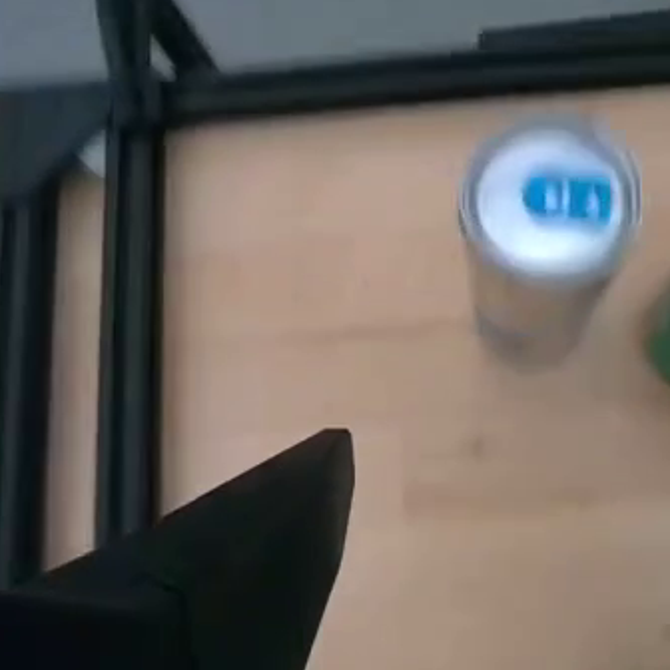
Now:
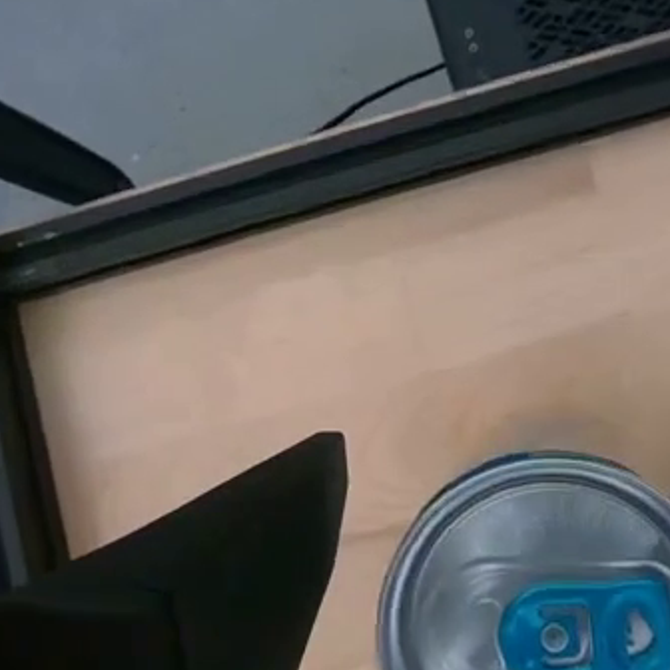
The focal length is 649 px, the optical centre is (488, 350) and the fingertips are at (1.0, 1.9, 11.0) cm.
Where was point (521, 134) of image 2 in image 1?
[553, 75]
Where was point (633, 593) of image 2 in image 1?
[593, 180]
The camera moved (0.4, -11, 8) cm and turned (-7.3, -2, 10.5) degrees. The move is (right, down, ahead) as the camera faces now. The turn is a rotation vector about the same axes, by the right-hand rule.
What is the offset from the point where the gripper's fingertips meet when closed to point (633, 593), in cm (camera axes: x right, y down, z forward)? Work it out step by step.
Same point in image 1: (593, 180)
Lens distortion: small
Without the rotation = (593, 180) rotated by (7.3, 2, -10.5) degrees = (579, 68)
Disparity in y = 68 - 593 = -525 px
Pixels from centre = 68 - 350 = -282 px
Depth = (focal length * move down - pixels from centre * move ahead) / disparity = (649 * (-11) - (-282) * 8) / (-525) = (-7139 - (-2256)) / (-525) = -4883 / (-525) = 9.3 cm
Right of the camera = (x - centre x) * depth / focal length = (633 - 488) * 9.3 / 649 = 2.1 cm
Down from the camera = (y - centre y) * depth / focal length = (593 - 350) * 9.3 / 649 = 3.5 cm
From the fingertips = (right, down, depth) - fingertips = (2.1, 3.5, 9.3) - (1.0, 1.9, 11.0) = (1.1, 1.6, -1.7) cm
Between the fingers? yes
